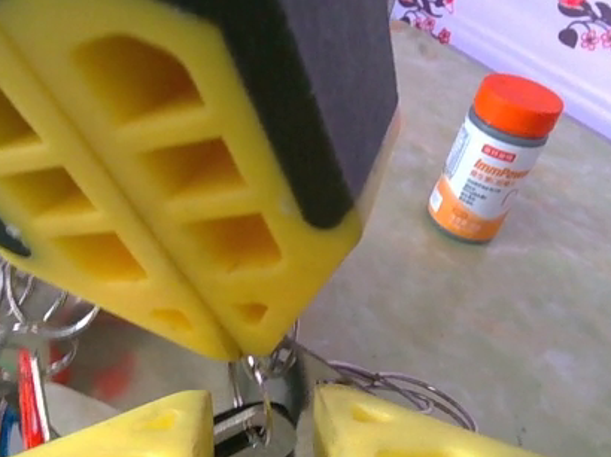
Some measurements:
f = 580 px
Let me know the length of the bottle at 511,116. I need it in cm. Round it.

12 centimeters

how wide the bottle at 511,116 is? I need it in cm. Round it.

5 centimeters

From the camera, how far is the bottle at 511,116? I need it in cm. Round it.

35 centimeters

